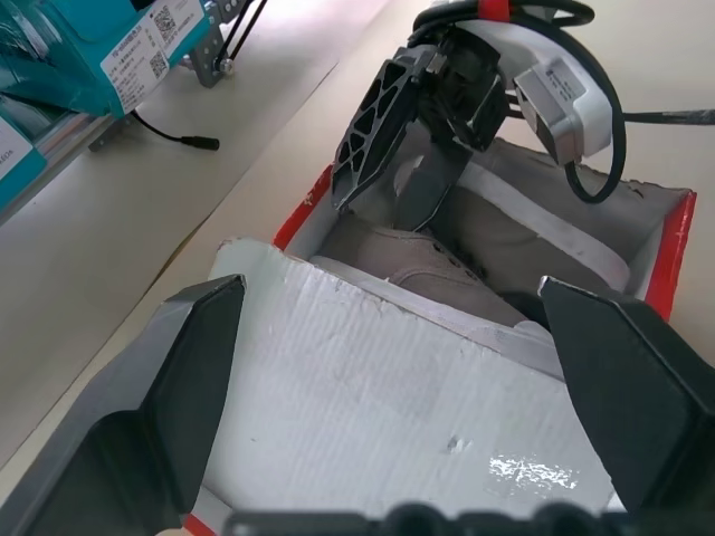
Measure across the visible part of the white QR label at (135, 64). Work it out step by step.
Actual size ≈ 4.2 cm
Opposite edges: (116, 46), (156, 84)
Size in the image = √((156 − 116)² + (84 − 46)²) = 55 px
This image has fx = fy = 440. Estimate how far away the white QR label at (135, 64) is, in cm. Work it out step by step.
Distance = focal length × actual size / size in the image = 440 × 4.2 / 55 = 33.6 cm
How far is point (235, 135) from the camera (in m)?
0.415
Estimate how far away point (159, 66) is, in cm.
34.8
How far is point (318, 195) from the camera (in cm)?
26.7
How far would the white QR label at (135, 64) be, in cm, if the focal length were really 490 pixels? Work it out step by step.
Distance = focal length × actual size / size in the image = 490 × 4.2 / 55 = 37.4 cm
